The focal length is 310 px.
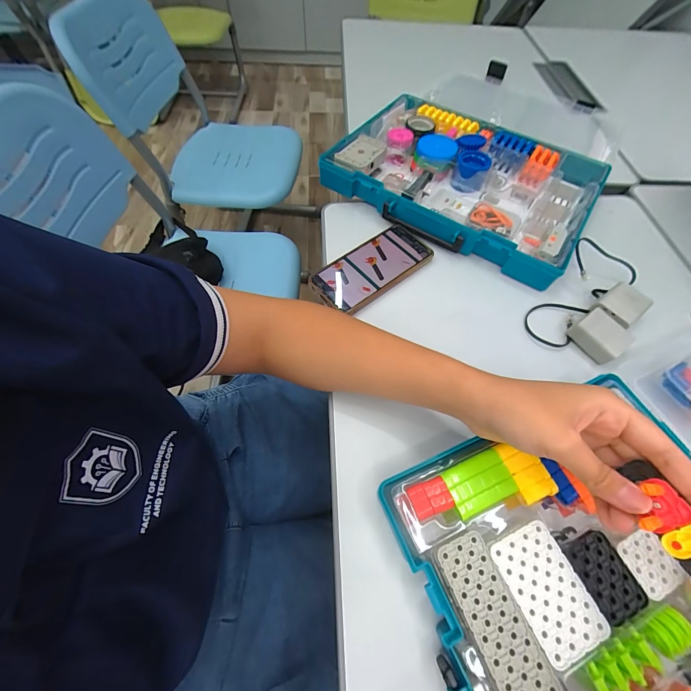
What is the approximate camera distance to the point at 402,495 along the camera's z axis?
250 millimetres

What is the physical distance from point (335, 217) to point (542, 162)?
306 mm

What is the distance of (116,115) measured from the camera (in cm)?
66.5

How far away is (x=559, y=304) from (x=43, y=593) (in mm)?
500

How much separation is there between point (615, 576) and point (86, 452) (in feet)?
1.248

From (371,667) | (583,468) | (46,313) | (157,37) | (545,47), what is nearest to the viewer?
(46,313)

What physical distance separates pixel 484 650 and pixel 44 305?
13.10 inches

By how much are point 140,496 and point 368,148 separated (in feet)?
1.621

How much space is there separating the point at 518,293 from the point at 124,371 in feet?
1.344

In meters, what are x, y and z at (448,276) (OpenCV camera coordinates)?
(0.134, -0.090, 0.405)

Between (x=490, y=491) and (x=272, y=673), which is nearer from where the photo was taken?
(x=490, y=491)

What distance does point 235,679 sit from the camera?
12.45 inches

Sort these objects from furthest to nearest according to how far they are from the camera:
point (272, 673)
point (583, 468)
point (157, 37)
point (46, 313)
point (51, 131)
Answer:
point (157, 37) > point (51, 131) > point (272, 673) > point (583, 468) > point (46, 313)

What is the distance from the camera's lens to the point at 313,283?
38.9 cm

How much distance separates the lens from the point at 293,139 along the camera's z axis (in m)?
0.938

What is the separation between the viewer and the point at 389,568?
0.259m

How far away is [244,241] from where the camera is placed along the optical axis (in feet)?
2.649

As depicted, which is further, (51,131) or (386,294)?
(51,131)

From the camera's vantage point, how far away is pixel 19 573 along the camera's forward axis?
5.82 inches

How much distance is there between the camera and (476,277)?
15.83 inches

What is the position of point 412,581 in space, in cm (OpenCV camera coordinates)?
(5.5, 19.4, 25.6)

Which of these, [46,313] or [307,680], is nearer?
[46,313]

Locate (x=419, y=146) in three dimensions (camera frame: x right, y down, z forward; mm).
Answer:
(109, -294, 460)
